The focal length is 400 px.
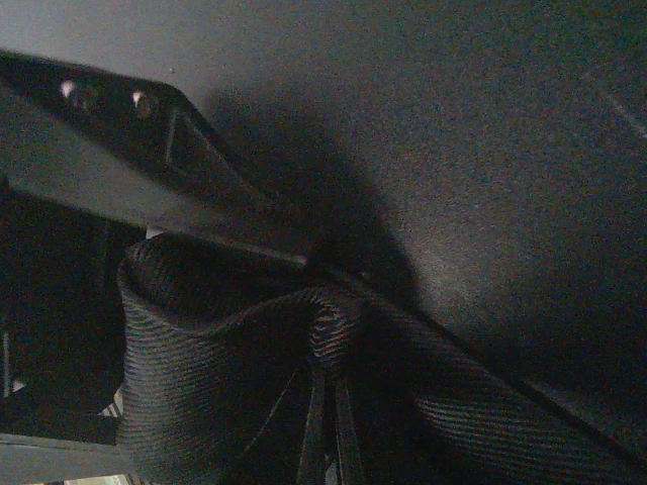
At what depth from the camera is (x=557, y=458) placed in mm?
68

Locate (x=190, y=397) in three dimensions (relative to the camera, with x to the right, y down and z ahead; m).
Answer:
(-0.028, 0.034, 0.086)

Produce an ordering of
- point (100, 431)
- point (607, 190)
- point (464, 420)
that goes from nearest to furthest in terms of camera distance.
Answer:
point (607, 190) < point (464, 420) < point (100, 431)

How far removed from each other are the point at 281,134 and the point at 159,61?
74 millimetres

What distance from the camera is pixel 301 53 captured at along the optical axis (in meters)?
0.09

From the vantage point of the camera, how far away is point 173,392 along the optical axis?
8.6 cm

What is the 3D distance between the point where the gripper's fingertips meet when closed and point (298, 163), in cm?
5.5

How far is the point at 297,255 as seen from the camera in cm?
8.7

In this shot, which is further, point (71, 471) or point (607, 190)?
point (71, 471)

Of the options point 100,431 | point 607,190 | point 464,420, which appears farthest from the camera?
point 100,431

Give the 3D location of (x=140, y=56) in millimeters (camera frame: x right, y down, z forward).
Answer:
(-71, -75, 156)

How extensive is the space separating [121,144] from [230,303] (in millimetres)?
42

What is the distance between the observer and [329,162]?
94 mm

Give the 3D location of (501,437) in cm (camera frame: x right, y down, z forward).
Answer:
(3.4, 3.6, 7.3)

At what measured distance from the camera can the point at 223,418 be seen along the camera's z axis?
0.292 ft

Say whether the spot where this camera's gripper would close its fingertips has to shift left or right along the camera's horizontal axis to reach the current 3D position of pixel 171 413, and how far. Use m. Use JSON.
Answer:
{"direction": "left", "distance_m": 0.036}

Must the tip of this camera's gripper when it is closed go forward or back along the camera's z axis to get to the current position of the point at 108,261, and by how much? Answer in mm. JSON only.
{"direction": "forward", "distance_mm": 28}

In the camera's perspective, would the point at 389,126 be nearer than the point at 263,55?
Yes

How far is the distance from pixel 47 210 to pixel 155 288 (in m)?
0.04

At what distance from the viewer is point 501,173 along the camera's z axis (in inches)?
2.60

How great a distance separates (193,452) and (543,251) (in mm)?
85

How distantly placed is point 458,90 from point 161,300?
7.4 cm

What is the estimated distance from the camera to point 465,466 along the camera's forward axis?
0.259ft

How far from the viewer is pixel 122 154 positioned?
8.0 cm

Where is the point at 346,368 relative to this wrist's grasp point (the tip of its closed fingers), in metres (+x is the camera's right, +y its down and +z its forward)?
(0.003, -0.006, -0.010)

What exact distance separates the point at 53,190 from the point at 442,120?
0.08 meters
